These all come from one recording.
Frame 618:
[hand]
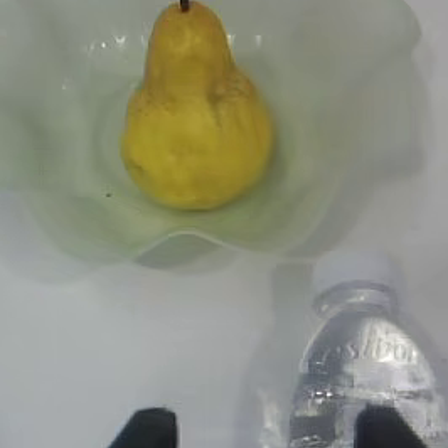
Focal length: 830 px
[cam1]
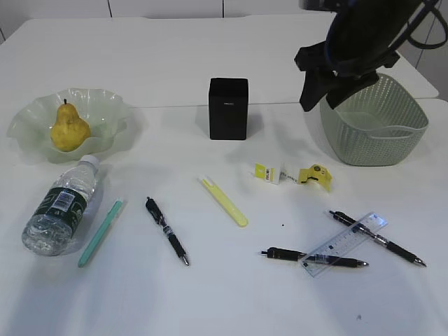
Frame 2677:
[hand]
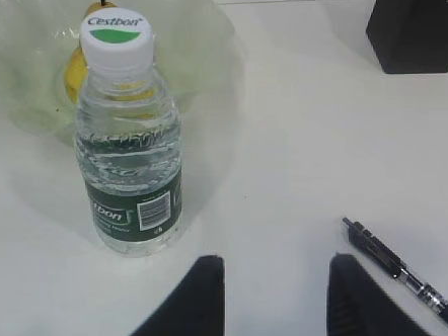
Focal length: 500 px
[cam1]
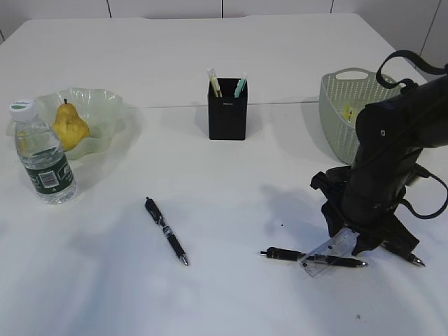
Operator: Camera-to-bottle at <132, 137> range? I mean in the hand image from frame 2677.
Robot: approximately 257 mm
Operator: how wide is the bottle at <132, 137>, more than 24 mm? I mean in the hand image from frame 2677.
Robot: yes
